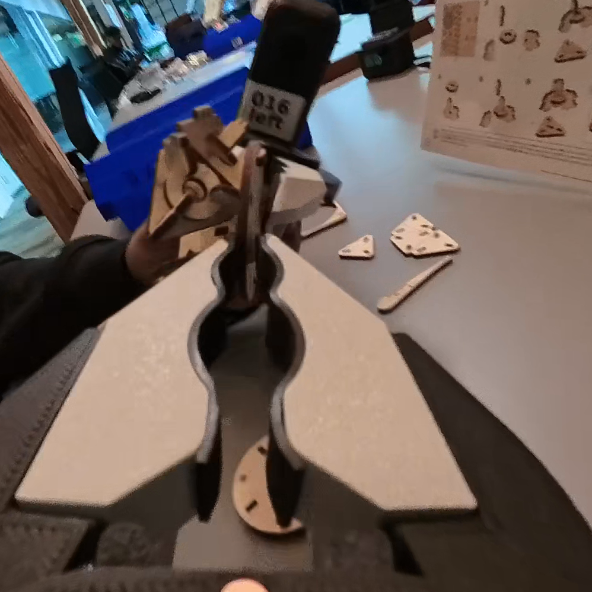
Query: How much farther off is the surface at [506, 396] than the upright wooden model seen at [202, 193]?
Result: It's 8.6 cm farther away.
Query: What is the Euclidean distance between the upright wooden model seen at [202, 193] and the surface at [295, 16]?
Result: The distance is about 18.2 cm.
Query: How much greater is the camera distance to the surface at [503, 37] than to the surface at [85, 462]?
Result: 27.7 cm farther.
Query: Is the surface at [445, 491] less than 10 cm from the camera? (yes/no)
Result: yes
